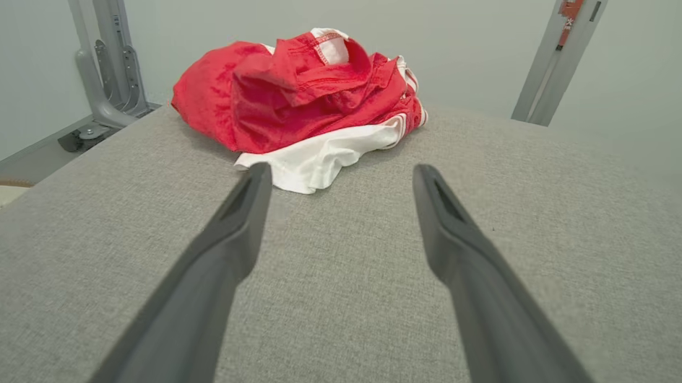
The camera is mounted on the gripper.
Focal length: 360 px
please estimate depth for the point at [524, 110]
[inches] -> Approx. 29.3 in.
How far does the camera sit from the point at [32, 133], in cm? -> Approx. 73.4 cm.
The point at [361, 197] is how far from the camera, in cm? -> Approx. 29.2 cm.
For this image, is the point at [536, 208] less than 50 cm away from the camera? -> Yes.
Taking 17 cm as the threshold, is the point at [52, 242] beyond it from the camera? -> Yes.
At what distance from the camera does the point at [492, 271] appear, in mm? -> Approx. 75 mm.
